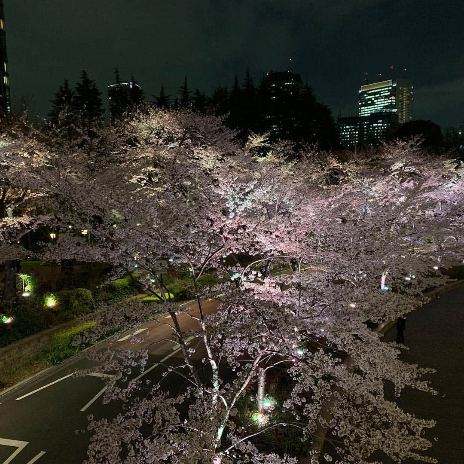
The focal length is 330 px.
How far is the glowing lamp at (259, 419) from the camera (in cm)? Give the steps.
Edge pixels: (251, 418), (267, 418)
Physical size ≈ 32.2 cm
Size in pixels = 267 - 251 = 16 px
Depth = focal length * physical size / size in pixels = 330 * 32.2 / 16 = 664.1 cm
